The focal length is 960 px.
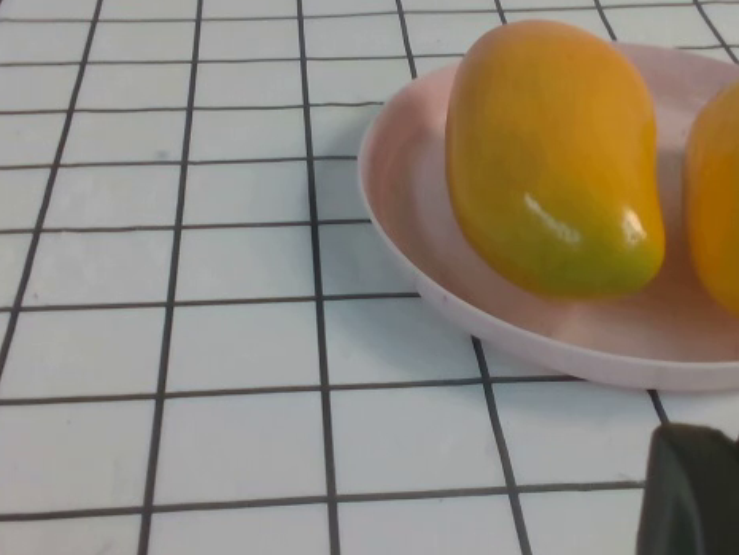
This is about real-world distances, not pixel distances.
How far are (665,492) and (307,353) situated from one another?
8.02 inches

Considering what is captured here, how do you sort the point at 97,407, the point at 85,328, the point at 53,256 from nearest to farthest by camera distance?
the point at 97,407 < the point at 85,328 < the point at 53,256

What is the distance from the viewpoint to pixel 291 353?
0.971 feet

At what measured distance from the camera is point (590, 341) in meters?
0.300

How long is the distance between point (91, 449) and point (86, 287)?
0.227 feet

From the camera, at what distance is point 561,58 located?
31.3 centimetres

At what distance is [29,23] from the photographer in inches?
17.92

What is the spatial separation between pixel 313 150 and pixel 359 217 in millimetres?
47

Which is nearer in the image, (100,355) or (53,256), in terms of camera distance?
(100,355)

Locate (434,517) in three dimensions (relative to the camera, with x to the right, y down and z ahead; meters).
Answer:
(0.017, 0.063, 0.252)

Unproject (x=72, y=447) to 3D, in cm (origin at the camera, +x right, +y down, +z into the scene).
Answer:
(-8.3, 4.7, 26.7)

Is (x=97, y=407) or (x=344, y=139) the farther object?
(x=344, y=139)

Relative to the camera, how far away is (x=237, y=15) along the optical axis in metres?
0.467

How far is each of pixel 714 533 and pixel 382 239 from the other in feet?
0.745

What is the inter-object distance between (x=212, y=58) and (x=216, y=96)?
0.033m

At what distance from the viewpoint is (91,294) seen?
315mm

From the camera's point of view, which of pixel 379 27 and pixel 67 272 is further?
pixel 379 27

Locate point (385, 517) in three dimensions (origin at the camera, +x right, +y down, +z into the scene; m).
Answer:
(0.004, 0.063, 0.252)

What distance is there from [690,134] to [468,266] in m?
0.088

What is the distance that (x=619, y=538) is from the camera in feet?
0.818

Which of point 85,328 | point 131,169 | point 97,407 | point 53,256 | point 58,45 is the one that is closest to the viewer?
point 97,407

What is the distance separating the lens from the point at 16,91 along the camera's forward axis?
0.408 metres

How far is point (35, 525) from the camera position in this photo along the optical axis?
0.814ft
